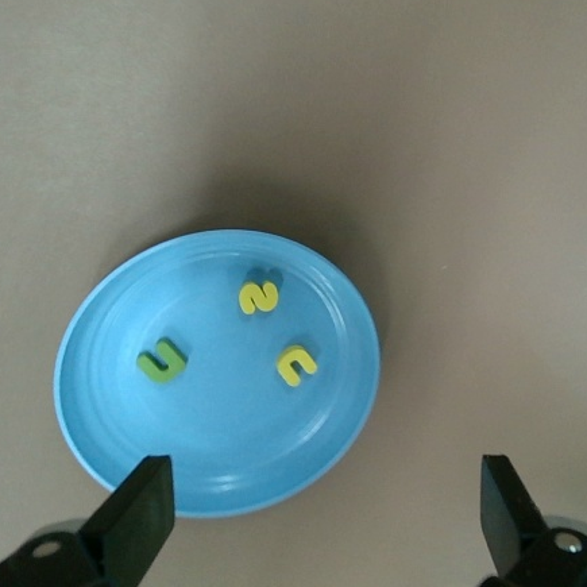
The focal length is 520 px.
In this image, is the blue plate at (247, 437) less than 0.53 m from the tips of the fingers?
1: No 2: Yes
2

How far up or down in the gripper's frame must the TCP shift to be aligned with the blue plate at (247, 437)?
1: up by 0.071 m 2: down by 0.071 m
2

